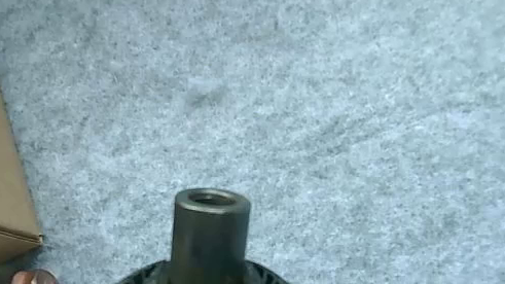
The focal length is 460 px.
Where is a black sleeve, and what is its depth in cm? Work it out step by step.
Pixel: (211, 257)
Endpoints: (170, 264), (244, 270)
Size in the image = sqrt((244 - 170)**2 + (270 - 264)**2) = 74 px
Actual size ~ 1.7 cm
Depth = focal length * actual size / size in the image = 460 * 1.7 / 74 = 10.6 cm
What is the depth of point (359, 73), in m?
0.178
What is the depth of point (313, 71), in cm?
18.3
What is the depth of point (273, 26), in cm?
19.2
